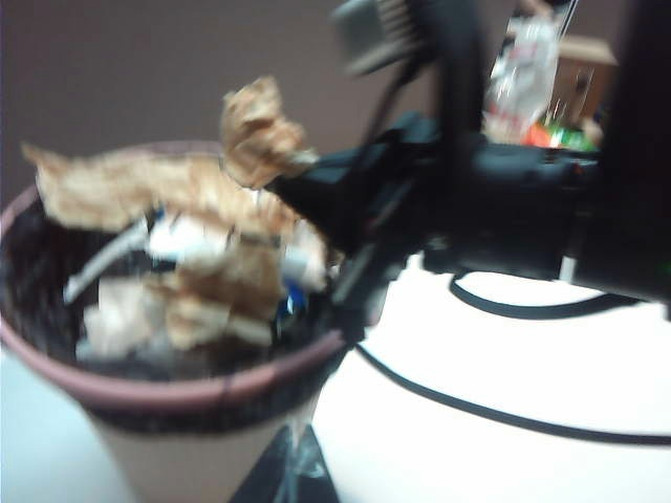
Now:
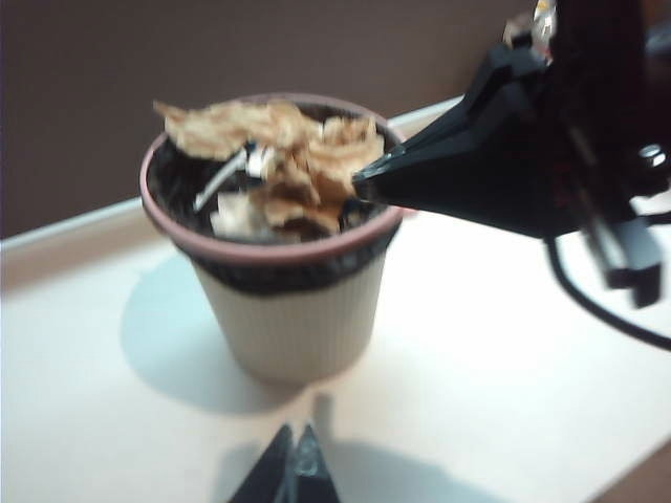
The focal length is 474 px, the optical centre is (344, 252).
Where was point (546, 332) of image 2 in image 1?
[508, 439]
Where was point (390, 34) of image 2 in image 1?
[344, 78]
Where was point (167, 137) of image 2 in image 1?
[37, 197]
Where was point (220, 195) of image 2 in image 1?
[103, 282]
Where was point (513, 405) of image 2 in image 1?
out of view
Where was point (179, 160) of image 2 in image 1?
[49, 230]
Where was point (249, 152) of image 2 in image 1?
[152, 222]
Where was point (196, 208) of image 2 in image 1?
[68, 297]
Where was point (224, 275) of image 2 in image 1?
[92, 412]
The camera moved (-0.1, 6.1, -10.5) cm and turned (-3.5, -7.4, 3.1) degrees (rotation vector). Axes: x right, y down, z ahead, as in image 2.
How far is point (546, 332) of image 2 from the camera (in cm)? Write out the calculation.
Same point in image 1: (508, 439)
Lens distortion: small
Corrected for the turn = (508, 439) rotated by (3.5, 7.4, -3.1) degrees = (585, 405)
Disparity in y = 405 - 332 = 73 px
Pixels from centre = 405 - 252 = 153 px
Depth = (focal length * move down - pixels from centre * move ahead) / disparity = (474 * 6.1 - 153 * (-10.5)) / 73 = (2891.4 - (-1606.5)) / 73 = 4497.9 / 73 = 61.6 cm
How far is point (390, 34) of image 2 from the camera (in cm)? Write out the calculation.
Same point in image 1: (344, 78)
Lens distortion: small
Corrected for the turn = (344, 78) rotated by (3.5, 7.4, -3.1) degrees = (396, 42)
Disparity in y = 42 - 34 = 8 px, too small to triangulate
Estimated depth ≈ 82.6 cm
